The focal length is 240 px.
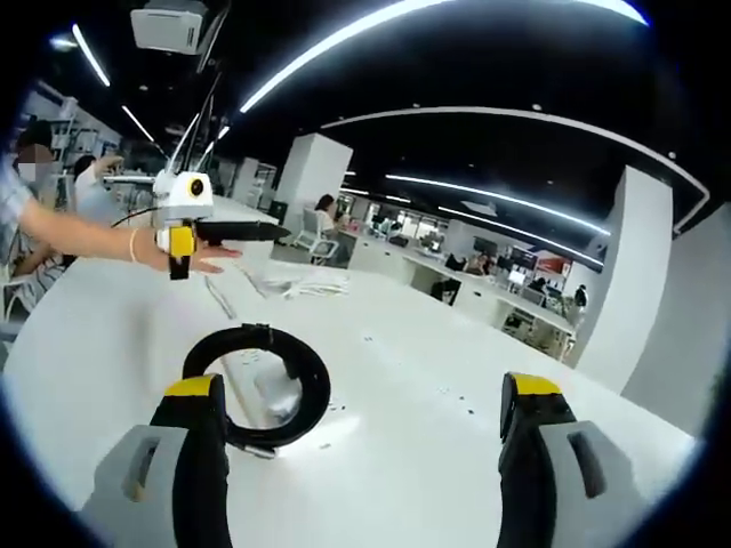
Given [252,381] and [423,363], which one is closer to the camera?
[252,381]

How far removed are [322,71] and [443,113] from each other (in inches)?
69.48

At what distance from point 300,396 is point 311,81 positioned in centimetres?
397.6

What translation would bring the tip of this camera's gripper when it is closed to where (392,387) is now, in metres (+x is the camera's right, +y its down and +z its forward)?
(0.030, 0.105, 0.184)

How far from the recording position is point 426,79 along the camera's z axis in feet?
6.635

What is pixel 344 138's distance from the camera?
459.6 cm

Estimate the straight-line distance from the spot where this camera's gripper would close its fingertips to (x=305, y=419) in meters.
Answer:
0.065

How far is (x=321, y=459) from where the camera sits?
16.7 cm

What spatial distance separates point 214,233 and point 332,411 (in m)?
0.276

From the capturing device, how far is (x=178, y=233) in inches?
7.12

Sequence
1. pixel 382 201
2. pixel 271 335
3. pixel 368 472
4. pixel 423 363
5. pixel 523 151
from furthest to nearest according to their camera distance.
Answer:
pixel 382 201, pixel 523 151, pixel 423 363, pixel 368 472, pixel 271 335

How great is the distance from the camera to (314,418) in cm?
13.7

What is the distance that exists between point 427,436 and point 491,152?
389.1 cm

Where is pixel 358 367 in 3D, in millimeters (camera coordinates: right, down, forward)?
(-7, 139, 340)

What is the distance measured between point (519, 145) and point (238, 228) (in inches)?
139.46

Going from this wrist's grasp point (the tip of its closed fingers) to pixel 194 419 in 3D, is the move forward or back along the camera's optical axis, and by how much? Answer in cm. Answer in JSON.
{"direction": "back", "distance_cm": 6.8}

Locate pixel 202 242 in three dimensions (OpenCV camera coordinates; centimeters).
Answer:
(-22.8, -4.4, 28.8)

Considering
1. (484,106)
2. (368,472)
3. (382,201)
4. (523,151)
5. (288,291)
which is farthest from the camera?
(382,201)

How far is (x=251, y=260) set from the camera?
68.9cm

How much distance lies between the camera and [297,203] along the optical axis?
4.387 metres

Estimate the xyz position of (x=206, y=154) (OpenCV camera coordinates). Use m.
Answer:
(-1.071, -0.814, 1.248)

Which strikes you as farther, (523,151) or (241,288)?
(523,151)

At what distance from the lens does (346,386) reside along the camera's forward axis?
0.937 ft

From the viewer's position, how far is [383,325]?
0.529 m

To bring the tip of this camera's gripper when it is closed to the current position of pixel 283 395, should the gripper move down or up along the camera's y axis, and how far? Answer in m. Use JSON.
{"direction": "down", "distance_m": 0.029}

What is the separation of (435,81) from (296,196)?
10.597 feet

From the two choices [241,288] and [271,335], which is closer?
[271,335]
